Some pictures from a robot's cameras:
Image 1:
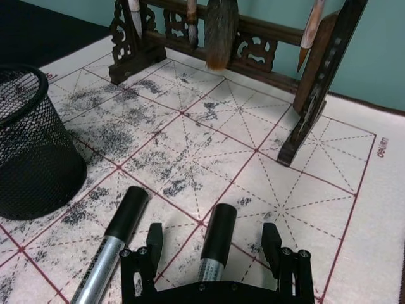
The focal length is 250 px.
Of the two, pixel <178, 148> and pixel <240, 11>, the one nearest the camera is pixel <178, 148>.
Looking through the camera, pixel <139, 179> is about two hundred thirty-nine millimetres away.
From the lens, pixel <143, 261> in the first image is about one hundred thirty-two millimetres away.
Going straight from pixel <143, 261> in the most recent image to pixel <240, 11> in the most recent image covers three hundred forty-one millimetres.
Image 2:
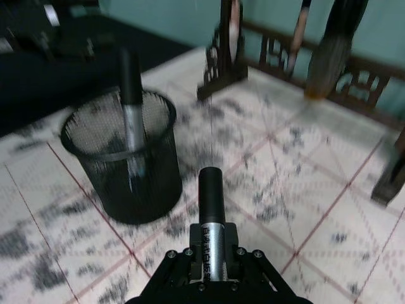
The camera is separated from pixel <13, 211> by two hundred twenty millimetres.
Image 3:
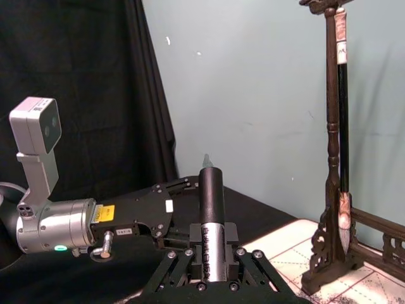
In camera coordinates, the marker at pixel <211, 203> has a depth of one hundred sixty-five millimetres.
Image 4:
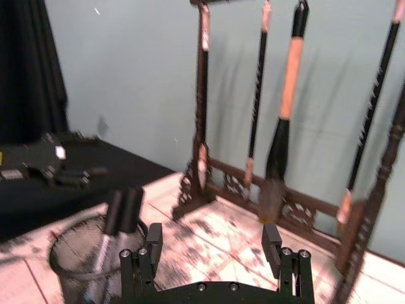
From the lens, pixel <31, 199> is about five hundred eighty-two millimetres away.
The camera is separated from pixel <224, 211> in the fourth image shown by five hundred twenty-eight millimetres.
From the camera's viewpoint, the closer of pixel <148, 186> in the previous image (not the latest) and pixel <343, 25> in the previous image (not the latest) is pixel <343, 25> in the previous image (not the latest).
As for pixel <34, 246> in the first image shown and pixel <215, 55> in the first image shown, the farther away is pixel <215, 55> in the first image shown.
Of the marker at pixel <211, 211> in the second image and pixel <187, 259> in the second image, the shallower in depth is pixel <187, 259> in the second image.
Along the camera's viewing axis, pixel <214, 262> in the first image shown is one hundred seventy-two millimetres out.
